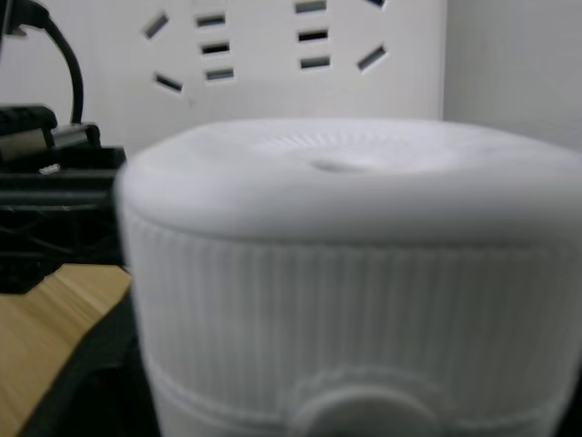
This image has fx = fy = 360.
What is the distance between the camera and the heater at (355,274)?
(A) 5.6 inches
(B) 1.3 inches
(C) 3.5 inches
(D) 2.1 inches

(D) 2.1 inches

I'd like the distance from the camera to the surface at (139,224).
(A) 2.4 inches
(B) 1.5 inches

(A) 2.4 inches

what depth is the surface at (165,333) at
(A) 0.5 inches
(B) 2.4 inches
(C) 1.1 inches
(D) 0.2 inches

(B) 2.4 inches

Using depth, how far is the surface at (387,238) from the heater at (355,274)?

0.3 inches.

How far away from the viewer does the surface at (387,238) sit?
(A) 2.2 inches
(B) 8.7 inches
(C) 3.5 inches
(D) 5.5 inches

(A) 2.2 inches

